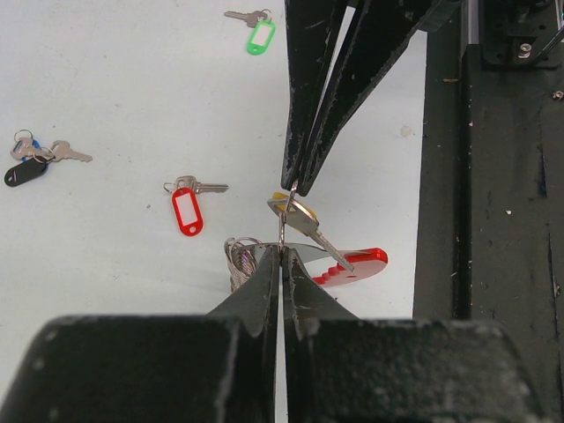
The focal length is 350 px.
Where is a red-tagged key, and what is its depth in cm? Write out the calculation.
Position in the image: (185, 203)
Endpoints: (180, 187), (194, 235)
Size in the image = sqrt((194 - 180)^2 + (235 - 187)^2) = 50 px
Actual size ≈ 4.8 cm
Depth = focal length * actual size / size in the image = 350 * 4.8 / 50 = 33.6 cm
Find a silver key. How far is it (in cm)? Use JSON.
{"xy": [62, 149], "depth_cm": 36.2}
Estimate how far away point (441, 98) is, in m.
0.348
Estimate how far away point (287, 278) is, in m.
0.107
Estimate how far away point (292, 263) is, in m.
0.123
